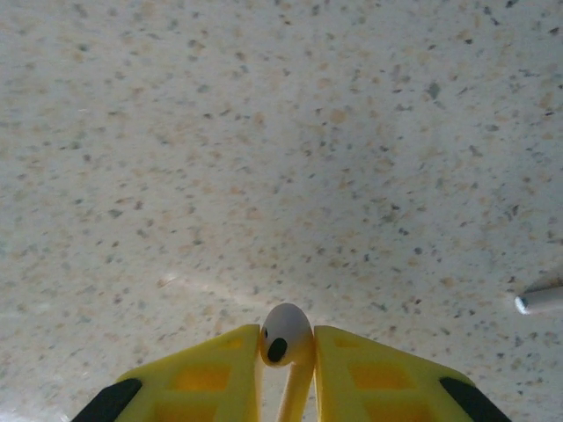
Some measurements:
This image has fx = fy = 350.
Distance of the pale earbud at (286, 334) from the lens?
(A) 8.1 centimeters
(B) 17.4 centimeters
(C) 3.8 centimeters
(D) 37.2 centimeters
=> A
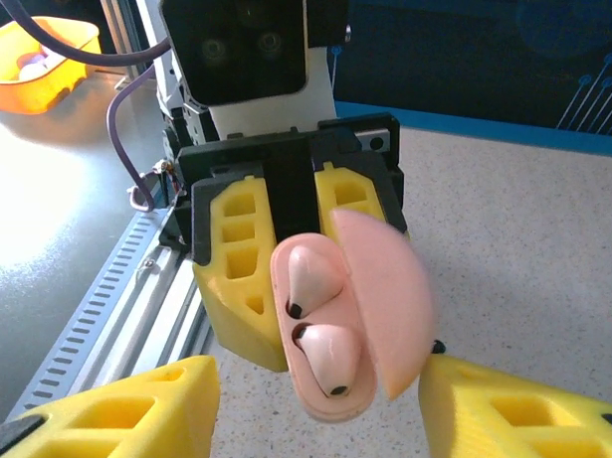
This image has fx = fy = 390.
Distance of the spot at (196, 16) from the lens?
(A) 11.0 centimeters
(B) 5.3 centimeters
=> A
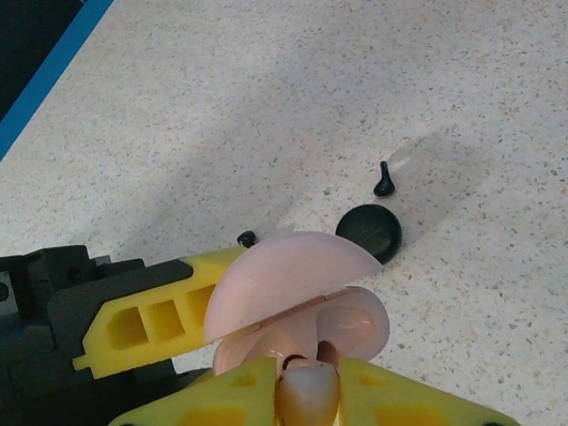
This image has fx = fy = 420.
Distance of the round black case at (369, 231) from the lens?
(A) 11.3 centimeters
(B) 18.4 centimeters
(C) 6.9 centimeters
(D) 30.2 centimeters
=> D
